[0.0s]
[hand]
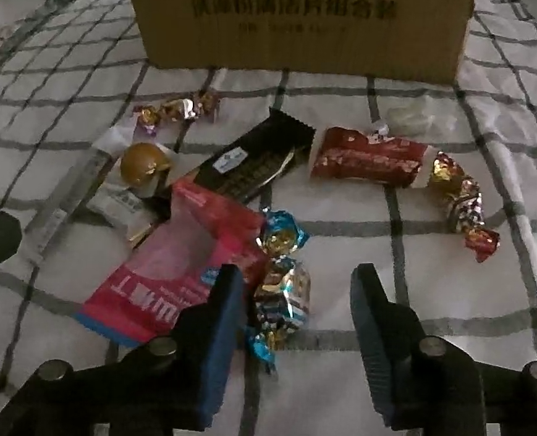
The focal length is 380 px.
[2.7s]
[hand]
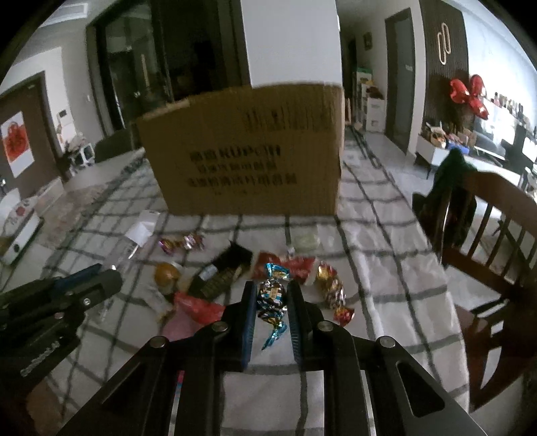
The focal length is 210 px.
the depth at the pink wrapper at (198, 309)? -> It's 145 millimetres away.
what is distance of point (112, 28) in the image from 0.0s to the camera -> Maybe 352 millimetres.
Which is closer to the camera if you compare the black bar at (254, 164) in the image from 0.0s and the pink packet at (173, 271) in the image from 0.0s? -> It looks like the pink packet is nearer.
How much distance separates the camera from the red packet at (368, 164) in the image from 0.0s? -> Depth: 176 millimetres.
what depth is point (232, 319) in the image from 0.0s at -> Estimated at 105 millimetres.
